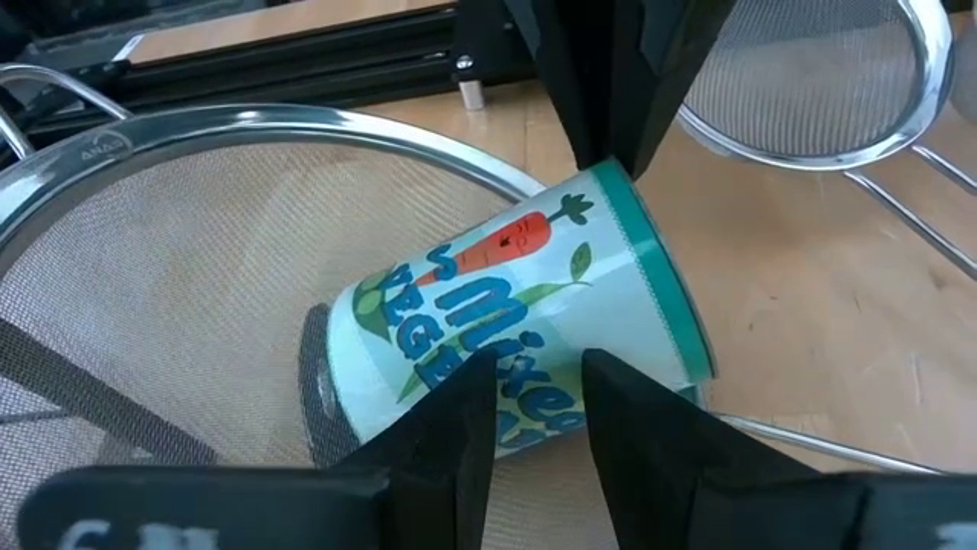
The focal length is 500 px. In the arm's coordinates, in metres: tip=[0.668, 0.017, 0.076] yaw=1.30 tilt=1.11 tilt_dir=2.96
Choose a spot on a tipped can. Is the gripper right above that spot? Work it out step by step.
Tipped can: pixel (519, 307)
Spot straight below the gripper: (539, 371)
Offset right in the picture ~ -0.002 m
Offset up in the picture ~ 0.009 m
Picture right, in the arm's axes = (cos(yaw), sin(yaw)) = (cos(1.30), sin(1.30)) = (0.267, 0.964)
Picture up, in the arm's axes = (-sin(yaw), cos(yaw)) = (-0.964, 0.267)
Move = offset right * picture right + offset up * picture up = -0.002 * (0.267, 0.964) + 0.009 * (-0.964, 0.267) = (-0.009, 0.000) m
Target = tip + move = (0.668, 0.017) + (-0.009, 0.000) = (0.659, 0.017) m
Distance to move = sqrt((-0.009)**2 + 0.000**2) = 0.009 m
Lined up (within 0.02 m)? 0.009 < 0.02, so yes
